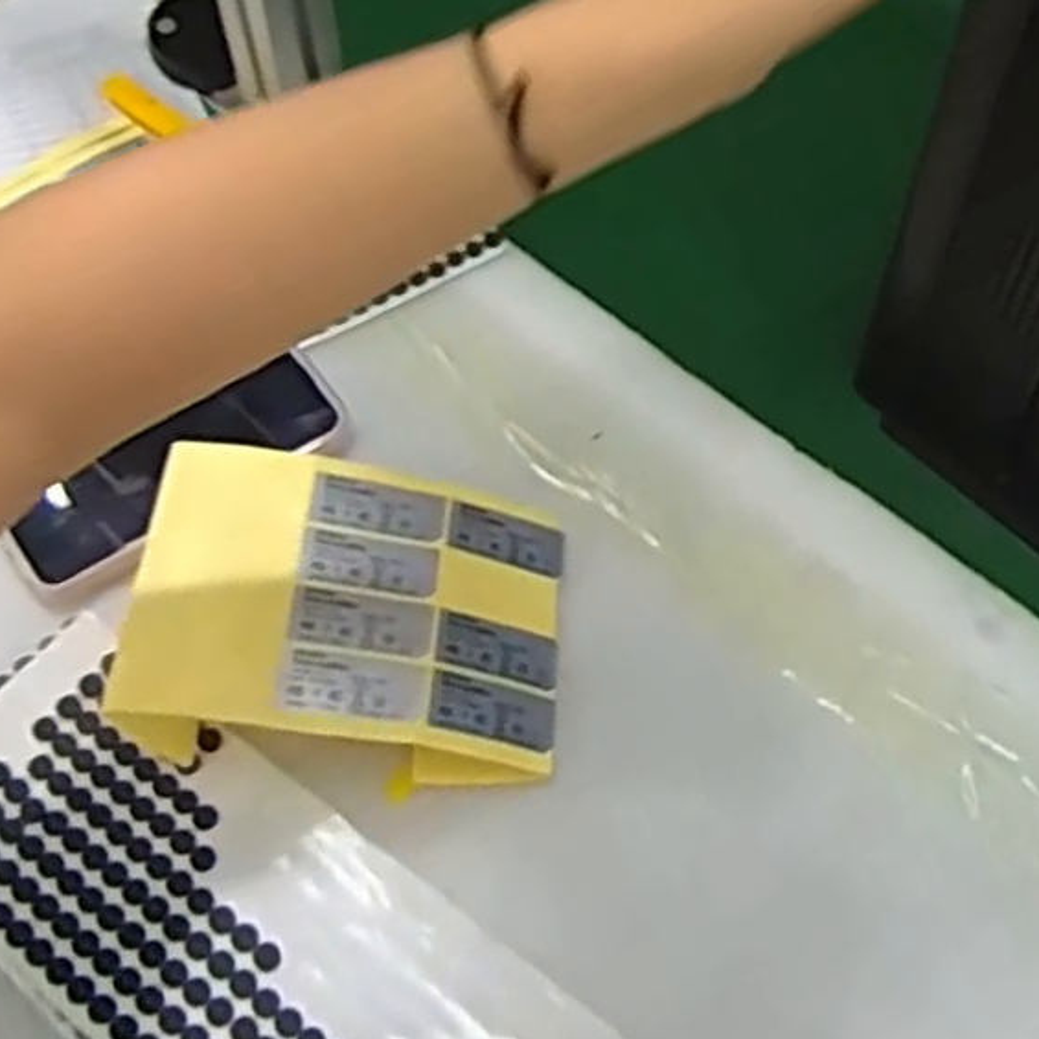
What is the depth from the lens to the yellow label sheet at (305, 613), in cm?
49.6
